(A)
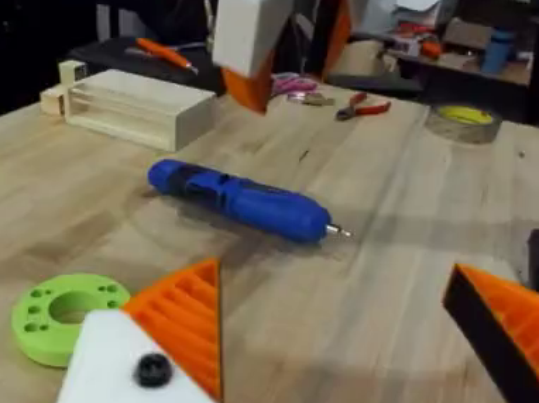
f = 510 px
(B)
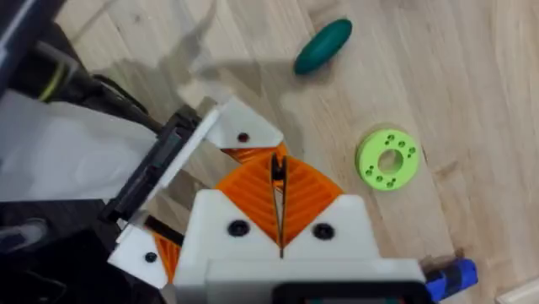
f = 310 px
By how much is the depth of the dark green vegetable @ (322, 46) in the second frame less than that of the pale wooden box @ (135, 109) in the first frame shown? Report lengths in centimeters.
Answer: 31.9
